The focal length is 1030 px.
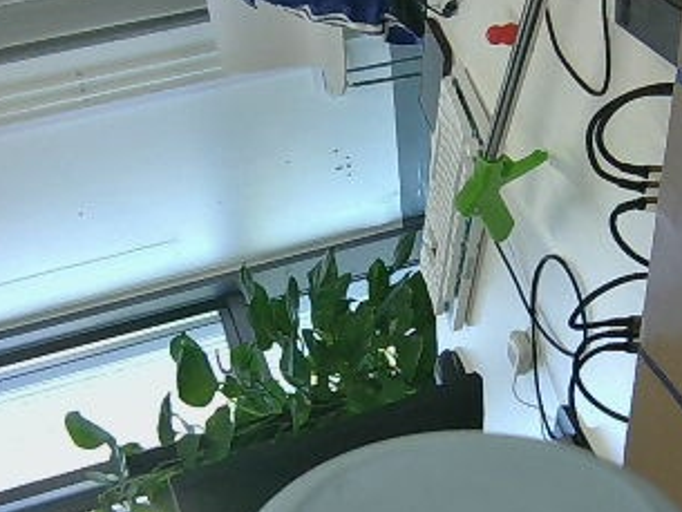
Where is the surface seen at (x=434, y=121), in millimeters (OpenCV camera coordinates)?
(126, -179, 1382)

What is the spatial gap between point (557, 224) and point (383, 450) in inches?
38.26

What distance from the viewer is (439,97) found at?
4.193 ft

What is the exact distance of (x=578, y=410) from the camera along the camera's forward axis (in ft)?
3.578

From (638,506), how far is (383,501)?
30 mm

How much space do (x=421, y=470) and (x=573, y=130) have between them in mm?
888

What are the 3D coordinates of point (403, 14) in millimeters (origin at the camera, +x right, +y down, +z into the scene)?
(99, -380, 1631)

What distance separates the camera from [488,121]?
1.204 metres

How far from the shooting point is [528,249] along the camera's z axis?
118.9cm

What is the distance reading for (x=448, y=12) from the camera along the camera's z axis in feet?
4.045

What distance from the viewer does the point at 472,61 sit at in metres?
1.213

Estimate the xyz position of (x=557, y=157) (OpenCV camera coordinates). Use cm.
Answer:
(21.9, -9.9, 103.6)

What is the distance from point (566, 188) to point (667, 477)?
337 mm

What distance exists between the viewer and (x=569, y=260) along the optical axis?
3.534ft

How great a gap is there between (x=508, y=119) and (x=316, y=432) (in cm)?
34.0

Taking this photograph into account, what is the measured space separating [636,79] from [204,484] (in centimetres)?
51.9

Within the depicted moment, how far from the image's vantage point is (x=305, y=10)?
1.670 metres

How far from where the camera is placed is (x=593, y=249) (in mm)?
1005
